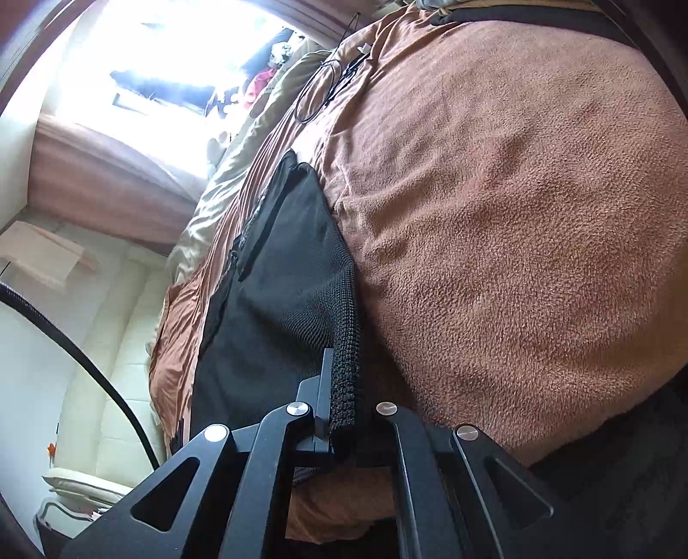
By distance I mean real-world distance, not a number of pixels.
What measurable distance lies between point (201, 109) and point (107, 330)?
1.544 m

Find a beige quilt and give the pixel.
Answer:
[227,184]

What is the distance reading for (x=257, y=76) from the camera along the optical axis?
1.295m

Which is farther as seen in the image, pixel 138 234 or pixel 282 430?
pixel 138 234

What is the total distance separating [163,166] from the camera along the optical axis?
1226mm

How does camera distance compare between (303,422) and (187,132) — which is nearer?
(303,422)

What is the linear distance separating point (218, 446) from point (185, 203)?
1.800 m

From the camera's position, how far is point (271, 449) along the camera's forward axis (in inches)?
2.49

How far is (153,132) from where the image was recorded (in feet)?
4.392

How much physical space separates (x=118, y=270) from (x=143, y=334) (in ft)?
2.138

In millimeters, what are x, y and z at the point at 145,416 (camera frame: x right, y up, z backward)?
(-832, -550, -857)

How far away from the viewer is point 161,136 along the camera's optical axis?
4.538 feet

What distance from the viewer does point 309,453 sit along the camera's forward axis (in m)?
0.071

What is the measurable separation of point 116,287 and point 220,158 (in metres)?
1.076

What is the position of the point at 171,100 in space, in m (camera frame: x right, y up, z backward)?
(-1.154, 1.304, -1.271)

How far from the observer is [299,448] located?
0.072m

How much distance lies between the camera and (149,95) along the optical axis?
3.810 feet
